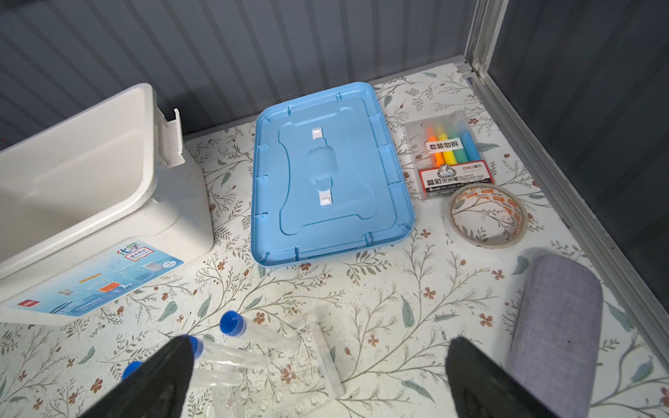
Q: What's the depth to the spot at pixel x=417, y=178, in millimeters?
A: Looks like 412 millimeters.
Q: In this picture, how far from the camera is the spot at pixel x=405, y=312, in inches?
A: The depth is 12.9 inches.
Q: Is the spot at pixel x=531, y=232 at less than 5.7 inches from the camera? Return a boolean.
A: False
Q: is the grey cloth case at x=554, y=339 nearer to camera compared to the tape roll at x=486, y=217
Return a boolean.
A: True
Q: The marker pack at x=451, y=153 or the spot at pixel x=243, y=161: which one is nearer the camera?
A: It's the marker pack at x=451, y=153.
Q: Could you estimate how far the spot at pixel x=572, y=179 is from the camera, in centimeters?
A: It's about 41.1 centimeters away.
